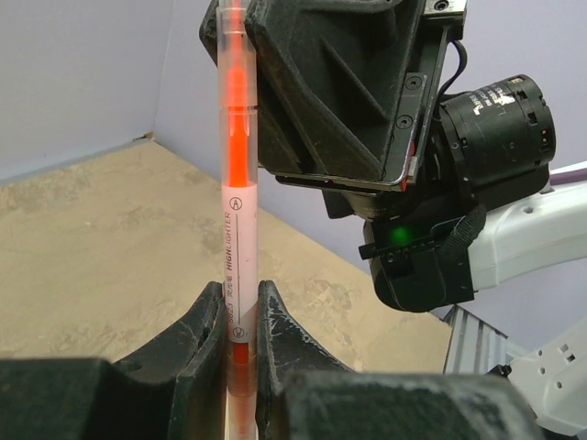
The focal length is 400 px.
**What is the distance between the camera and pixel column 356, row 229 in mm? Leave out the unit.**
746

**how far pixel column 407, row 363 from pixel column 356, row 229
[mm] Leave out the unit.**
253

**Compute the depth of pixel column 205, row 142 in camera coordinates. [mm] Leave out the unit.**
829

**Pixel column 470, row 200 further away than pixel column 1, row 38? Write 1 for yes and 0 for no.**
0

